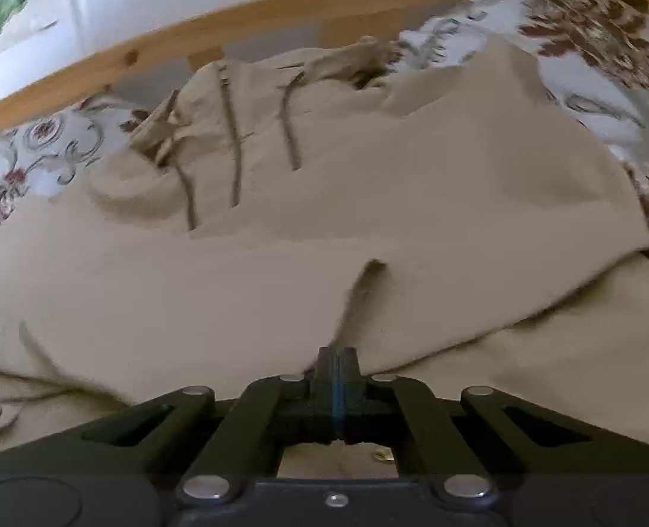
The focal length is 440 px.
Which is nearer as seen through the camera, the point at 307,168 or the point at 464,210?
the point at 464,210

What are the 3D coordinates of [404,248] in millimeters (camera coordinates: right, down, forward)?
(48, -9, 267)

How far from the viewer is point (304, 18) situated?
0.549m

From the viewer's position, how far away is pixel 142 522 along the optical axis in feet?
0.153

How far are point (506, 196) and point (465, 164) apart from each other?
4.8cm

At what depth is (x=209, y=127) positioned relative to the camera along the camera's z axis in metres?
0.406

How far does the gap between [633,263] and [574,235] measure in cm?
3.5

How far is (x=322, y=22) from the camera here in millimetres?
553

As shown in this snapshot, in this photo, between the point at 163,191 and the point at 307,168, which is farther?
the point at 163,191

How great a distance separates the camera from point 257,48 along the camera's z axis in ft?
1.880

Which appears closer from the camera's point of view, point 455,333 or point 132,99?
point 455,333

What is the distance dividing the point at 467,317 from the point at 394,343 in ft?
0.121

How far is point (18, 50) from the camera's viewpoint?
0.587 meters

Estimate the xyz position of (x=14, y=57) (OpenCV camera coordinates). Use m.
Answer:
(-0.565, -0.366, 0.593)

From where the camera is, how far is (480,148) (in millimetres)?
288

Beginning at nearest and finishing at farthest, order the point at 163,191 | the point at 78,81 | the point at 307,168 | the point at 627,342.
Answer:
the point at 627,342
the point at 307,168
the point at 163,191
the point at 78,81

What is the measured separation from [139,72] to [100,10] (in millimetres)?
159

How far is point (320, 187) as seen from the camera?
0.336m

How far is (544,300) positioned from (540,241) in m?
0.041

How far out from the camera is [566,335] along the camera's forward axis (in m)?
0.167

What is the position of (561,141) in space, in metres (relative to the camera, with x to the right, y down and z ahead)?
(0.150, -0.077, 0.245)

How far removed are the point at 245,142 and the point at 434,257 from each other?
0.732 feet

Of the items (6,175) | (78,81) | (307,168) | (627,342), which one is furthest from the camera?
(78,81)
